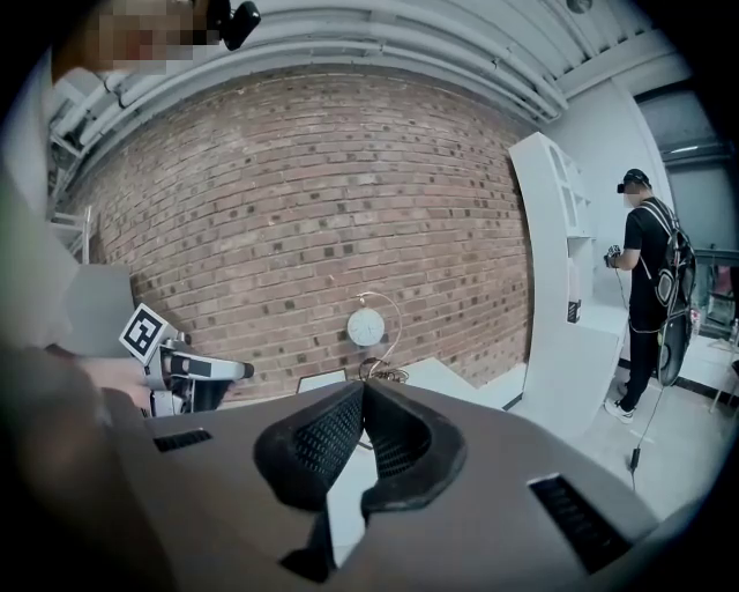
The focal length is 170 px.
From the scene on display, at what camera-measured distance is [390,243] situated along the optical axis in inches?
28.92

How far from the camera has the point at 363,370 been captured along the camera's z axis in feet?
2.487

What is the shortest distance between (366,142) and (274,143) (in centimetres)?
42.1

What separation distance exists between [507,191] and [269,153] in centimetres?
137.9

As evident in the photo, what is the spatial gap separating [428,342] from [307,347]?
0.572 meters

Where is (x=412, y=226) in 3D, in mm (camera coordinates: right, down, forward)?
(211, -303, 748)

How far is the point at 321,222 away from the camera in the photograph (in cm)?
66.7

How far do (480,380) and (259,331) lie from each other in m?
1.291

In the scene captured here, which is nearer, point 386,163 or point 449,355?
point 386,163

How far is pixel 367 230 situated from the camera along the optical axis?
0.709 meters

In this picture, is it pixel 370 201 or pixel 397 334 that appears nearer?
pixel 370 201

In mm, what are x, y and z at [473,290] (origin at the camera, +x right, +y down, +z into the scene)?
(580, -12, 853)

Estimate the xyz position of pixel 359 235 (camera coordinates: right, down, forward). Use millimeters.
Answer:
(-27, -240, 704)

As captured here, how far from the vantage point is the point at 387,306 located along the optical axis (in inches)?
29.84

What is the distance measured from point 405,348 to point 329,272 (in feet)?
1.623

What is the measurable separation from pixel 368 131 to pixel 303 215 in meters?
0.537

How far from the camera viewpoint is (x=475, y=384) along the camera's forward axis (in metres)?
0.934

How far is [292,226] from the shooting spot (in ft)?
2.116

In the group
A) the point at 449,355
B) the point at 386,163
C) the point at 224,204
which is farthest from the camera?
the point at 449,355

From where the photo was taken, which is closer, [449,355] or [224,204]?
[224,204]

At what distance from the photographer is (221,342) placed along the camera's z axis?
0.619 m

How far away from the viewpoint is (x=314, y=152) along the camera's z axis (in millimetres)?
626

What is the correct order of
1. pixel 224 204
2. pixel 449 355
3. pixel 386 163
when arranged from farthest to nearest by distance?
1. pixel 449 355
2. pixel 386 163
3. pixel 224 204
